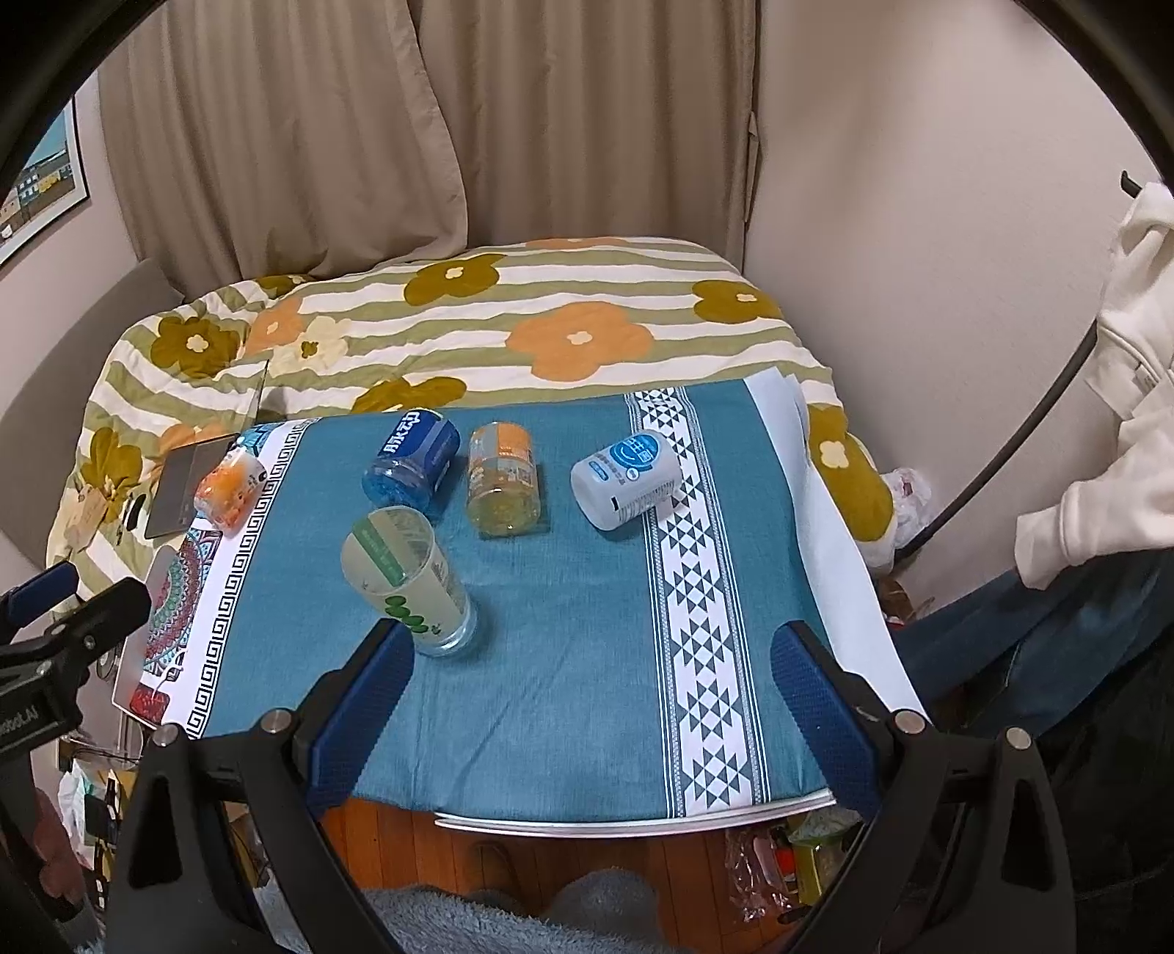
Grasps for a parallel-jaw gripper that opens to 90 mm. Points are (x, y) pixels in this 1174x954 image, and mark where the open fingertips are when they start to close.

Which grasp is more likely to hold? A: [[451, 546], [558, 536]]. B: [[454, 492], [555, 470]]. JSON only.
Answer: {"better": "B", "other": "misses"}

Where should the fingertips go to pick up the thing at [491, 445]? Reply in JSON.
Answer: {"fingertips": [[461, 484], [550, 476]]}

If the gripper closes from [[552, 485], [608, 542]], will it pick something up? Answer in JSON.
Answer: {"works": false, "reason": "slips"}

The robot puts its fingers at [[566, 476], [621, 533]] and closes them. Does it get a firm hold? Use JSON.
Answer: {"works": true}

